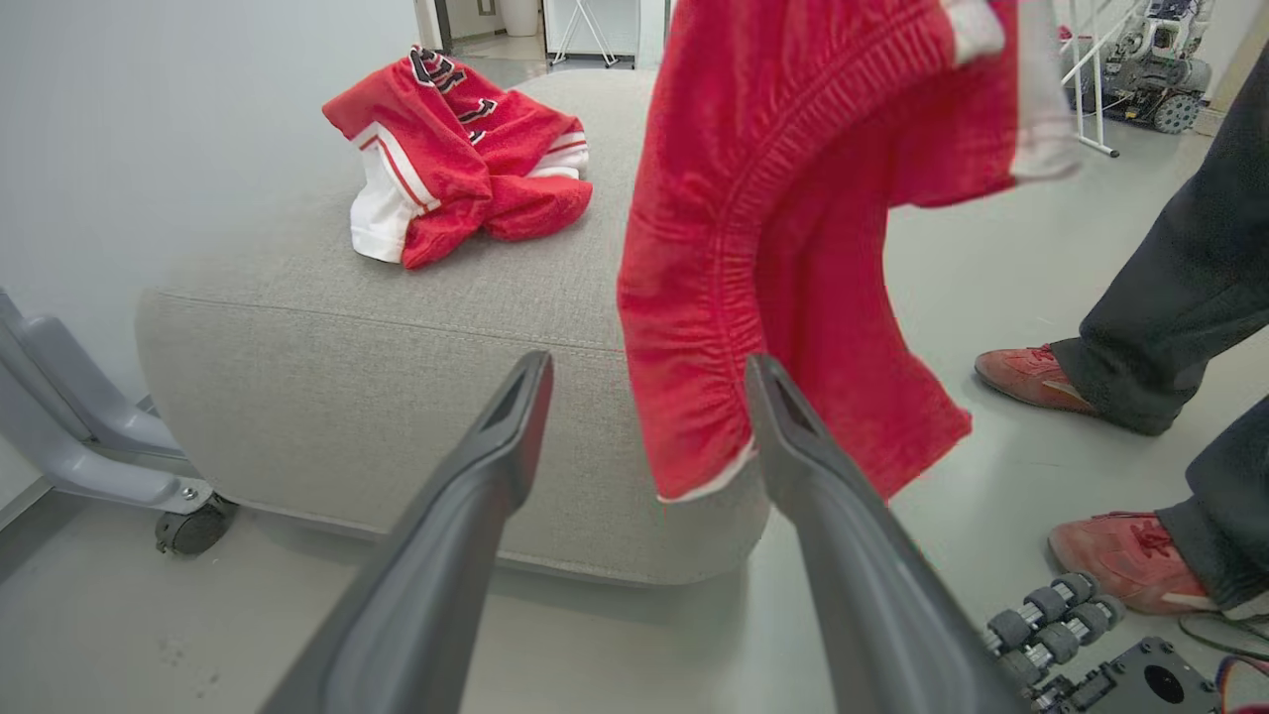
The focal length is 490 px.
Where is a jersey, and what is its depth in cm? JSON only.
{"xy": [450, 158], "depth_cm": 33.3}
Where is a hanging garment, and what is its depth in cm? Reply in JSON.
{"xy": [792, 239], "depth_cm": 18.3}
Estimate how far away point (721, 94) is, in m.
0.144
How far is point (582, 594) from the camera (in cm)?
49.9
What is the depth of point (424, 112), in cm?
31.9
